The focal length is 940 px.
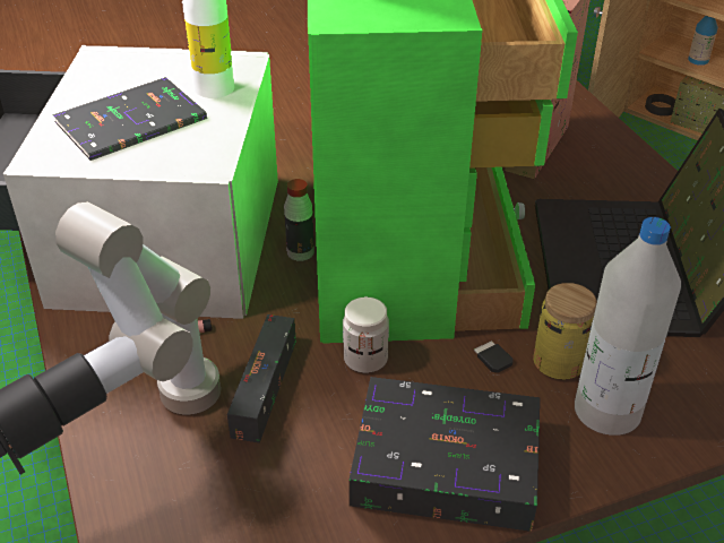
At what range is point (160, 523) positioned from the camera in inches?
44.10

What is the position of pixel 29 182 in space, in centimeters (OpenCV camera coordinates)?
(-43.9, -11.7, 124.5)

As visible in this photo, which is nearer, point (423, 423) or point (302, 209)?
point (423, 423)

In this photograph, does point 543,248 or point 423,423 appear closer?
point 423,423

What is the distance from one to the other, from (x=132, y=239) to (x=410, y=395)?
0.412m

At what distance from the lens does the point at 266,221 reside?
5.037 ft

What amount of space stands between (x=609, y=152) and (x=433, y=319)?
0.593 meters

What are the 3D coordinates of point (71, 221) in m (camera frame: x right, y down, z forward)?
(-0.305, -0.053, 0.991)

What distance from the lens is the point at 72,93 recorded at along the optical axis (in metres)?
1.396

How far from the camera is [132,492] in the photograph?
3.782 feet

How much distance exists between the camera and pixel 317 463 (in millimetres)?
1187

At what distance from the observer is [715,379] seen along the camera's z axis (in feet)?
4.247

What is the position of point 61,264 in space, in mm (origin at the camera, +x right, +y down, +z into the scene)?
(-426, -10, 1337)

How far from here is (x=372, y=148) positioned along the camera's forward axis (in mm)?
1132

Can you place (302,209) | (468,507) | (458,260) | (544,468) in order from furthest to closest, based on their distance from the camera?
1. (302,209)
2. (458,260)
3. (544,468)
4. (468,507)

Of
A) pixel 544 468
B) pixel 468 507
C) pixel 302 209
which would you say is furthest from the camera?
pixel 302 209

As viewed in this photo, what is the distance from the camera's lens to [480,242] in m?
1.504

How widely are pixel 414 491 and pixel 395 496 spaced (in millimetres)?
26

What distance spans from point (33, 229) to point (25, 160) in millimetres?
97

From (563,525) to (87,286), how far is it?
736mm

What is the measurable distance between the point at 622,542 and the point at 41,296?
1.223 metres

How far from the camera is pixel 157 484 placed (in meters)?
1.162
